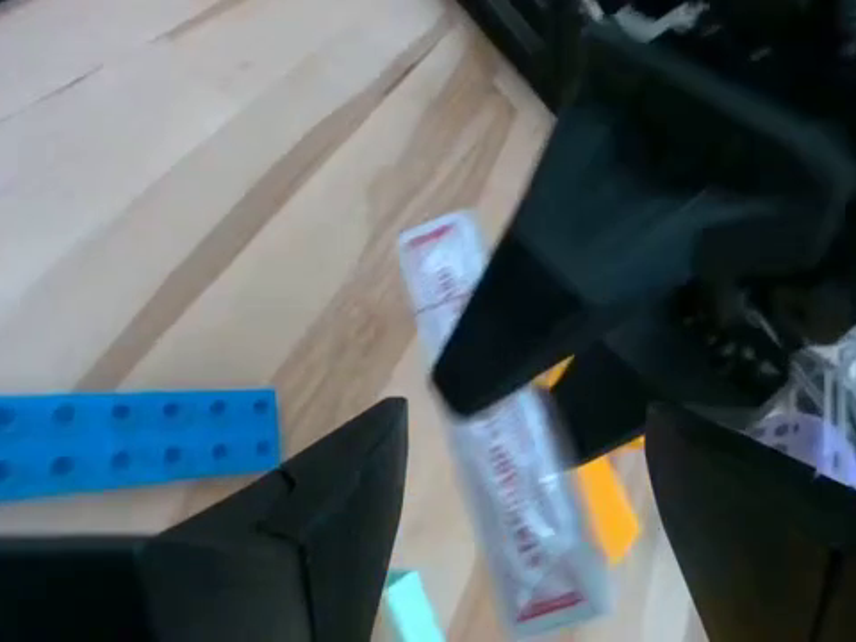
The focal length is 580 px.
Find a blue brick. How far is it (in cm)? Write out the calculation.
Pixel: (52, 444)
Opposite edges: (119, 394), (121, 487)
Apparent size = sqrt((121 - 119)^2 + (487 - 394)^2) = 93 px
True size ≈ 3.1 cm
Depth = focal length * true size / apparent size = 580 * 3.1 / 93 = 19.3 cm
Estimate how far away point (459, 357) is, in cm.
12.1
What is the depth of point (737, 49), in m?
0.102
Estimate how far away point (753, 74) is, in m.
0.100
